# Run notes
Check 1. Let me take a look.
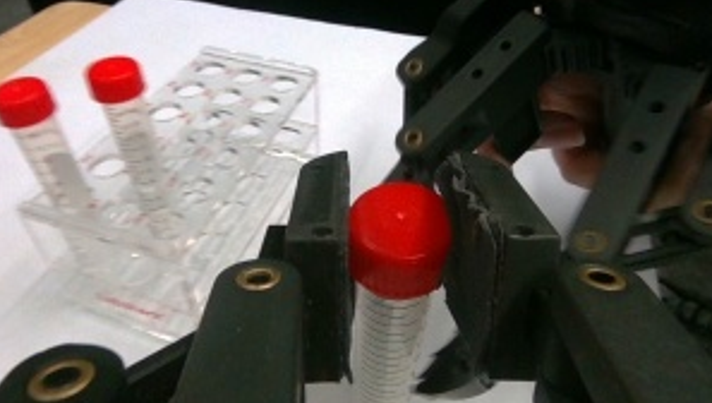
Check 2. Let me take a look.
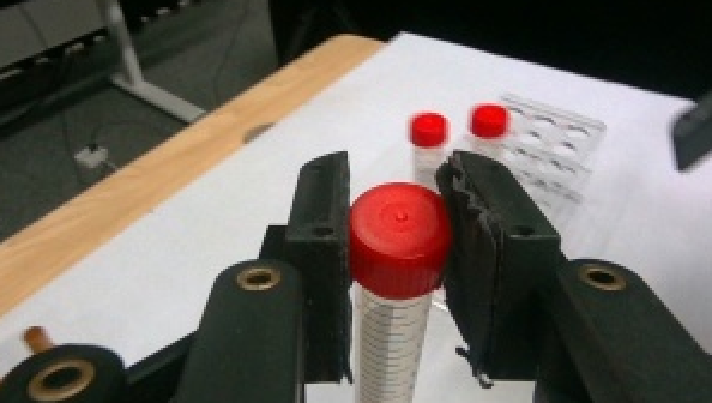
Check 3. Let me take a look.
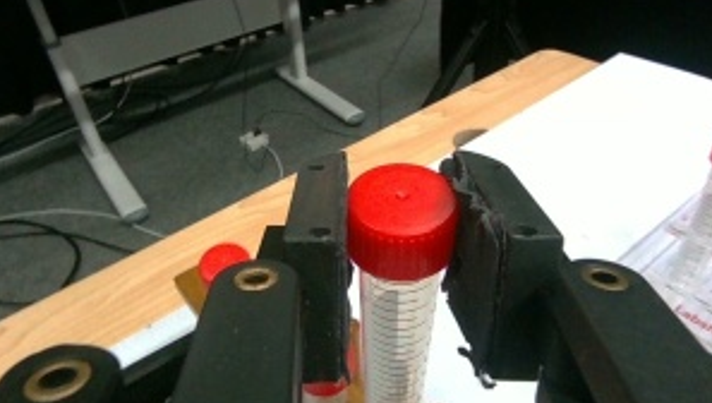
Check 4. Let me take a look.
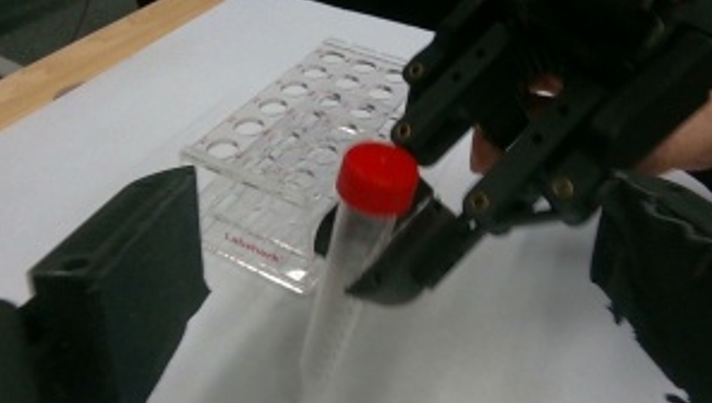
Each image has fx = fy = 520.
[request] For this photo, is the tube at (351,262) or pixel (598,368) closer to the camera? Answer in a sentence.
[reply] Of the tube at (351,262) and pixel (598,368), the camera is closer to the tube at (351,262).
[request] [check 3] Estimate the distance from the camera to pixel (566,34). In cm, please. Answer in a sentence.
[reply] Seen from the camera, pixel (566,34) lies at a depth of 138cm.
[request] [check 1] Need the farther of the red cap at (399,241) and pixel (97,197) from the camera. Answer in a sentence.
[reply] Checking the red cap at (399,241) against pixel (97,197), the farther from the camera turns out to be pixel (97,197).
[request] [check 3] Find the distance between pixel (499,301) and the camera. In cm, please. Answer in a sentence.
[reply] From where the picture was taken, pixel (499,301) is about 8cm away.
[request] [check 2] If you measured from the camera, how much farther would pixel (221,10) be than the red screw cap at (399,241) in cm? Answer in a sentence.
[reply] Relative to the red screw cap at (399,241), pixel (221,10) is further back by 224cm.
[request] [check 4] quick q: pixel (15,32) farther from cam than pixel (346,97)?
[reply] yes
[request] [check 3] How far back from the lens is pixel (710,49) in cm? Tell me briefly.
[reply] From the lens, pixel (710,49) is about 103cm away.
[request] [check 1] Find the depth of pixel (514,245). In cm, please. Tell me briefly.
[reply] In camera coordinates, pixel (514,245) has a depth of 7cm.
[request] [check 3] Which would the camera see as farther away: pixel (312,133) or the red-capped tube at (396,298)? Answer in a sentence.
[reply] From the camera's viewpoint, the farther of pixel (312,133) and the red-capped tube at (396,298) is pixel (312,133).
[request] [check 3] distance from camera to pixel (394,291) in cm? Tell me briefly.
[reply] In camera coordinates, pixel (394,291) has a depth of 9cm.
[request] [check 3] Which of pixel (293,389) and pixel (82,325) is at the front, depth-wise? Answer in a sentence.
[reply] Comparing pixel (293,389) and pixel (82,325), the smaller distance from the camera belongs to pixel (293,389).
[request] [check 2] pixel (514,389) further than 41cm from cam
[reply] no
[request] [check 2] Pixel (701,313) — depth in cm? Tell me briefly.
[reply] The z-distance from the camera to pixel (701,313) is 33cm.
